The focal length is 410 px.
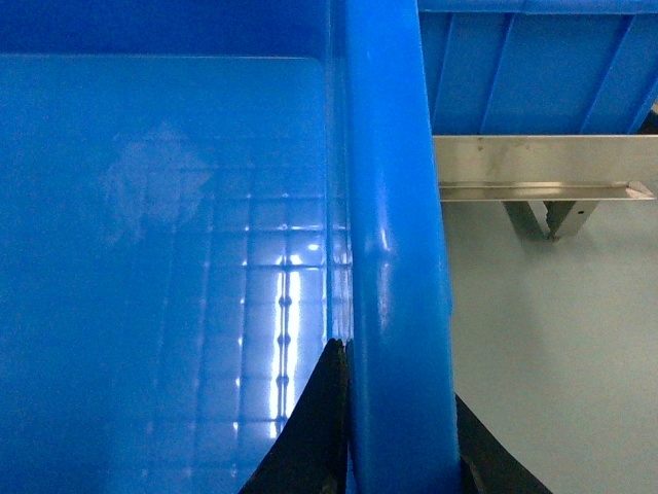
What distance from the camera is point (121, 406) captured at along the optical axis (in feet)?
0.68

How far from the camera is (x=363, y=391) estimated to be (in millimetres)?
68

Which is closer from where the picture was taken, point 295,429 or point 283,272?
point 295,429

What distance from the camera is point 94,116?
10.43 inches

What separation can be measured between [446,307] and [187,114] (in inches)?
9.78

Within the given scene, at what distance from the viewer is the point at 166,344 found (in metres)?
0.22

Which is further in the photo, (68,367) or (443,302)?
(68,367)

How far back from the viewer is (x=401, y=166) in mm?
77

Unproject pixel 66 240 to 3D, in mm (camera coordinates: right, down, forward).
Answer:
(-157, -8, 236)

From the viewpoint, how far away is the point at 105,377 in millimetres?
213

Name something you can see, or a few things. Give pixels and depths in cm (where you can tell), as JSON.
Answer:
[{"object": "bracket", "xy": [546, 216]}, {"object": "steel rail", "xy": [535, 165], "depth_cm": 53.9}]

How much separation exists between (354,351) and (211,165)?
0.21 meters

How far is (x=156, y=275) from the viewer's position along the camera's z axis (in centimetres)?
23.1

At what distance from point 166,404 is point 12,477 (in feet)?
0.25

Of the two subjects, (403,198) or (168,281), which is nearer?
(403,198)

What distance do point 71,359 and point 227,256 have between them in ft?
0.32

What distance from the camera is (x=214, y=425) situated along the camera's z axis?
0.676ft

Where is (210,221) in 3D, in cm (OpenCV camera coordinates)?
(-7.5, -1.9, 24.1)
